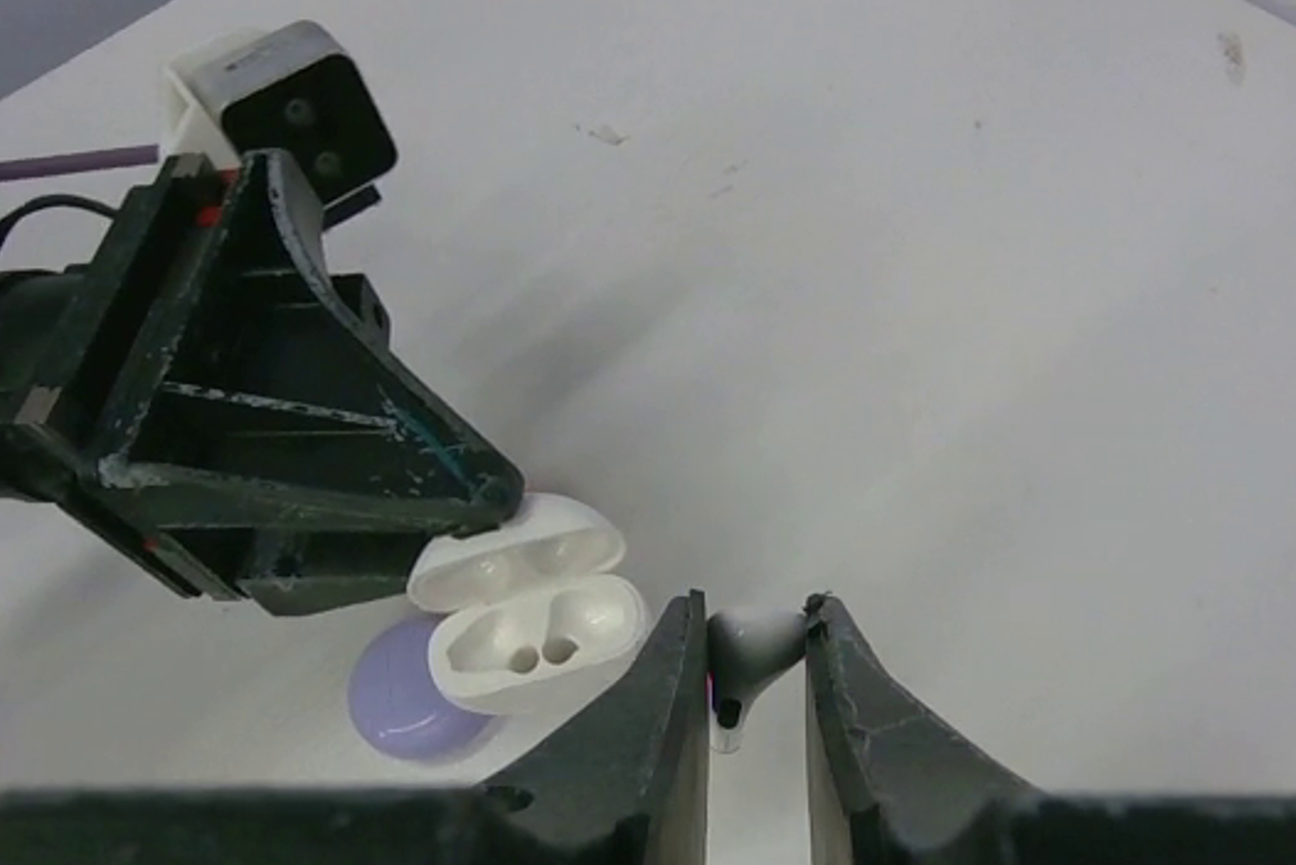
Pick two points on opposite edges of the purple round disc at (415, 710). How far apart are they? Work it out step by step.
Actual size ~ 4.9 cm
Endpoints: (374, 639), (445, 761)
Apparent size = sqrt((445 - 374)**2 + (761 - 639)**2) = 141 px
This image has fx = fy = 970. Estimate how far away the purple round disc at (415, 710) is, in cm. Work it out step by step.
Depth = focal length * actual size / apparent size = 970 * 4.9 / 141 = 33.7 cm
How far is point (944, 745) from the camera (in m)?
0.088
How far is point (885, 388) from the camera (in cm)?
37.9
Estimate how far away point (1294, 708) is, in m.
0.313
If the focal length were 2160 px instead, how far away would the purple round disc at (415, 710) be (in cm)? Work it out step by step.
Depth = focal length * actual size / apparent size = 2160 * 4.9 / 141 = 75.1 cm
